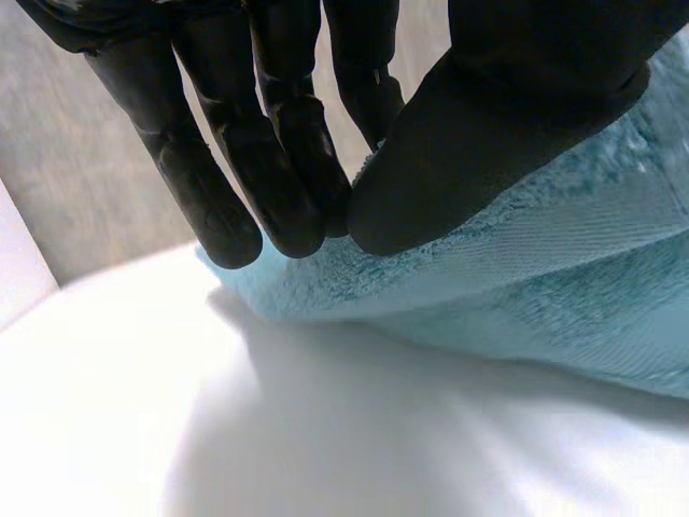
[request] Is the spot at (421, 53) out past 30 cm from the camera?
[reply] yes
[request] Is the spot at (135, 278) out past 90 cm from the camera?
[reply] no
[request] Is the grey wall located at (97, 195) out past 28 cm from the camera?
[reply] yes
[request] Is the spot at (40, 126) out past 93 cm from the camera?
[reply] no
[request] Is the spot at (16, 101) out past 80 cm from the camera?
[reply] no
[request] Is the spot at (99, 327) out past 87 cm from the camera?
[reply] no
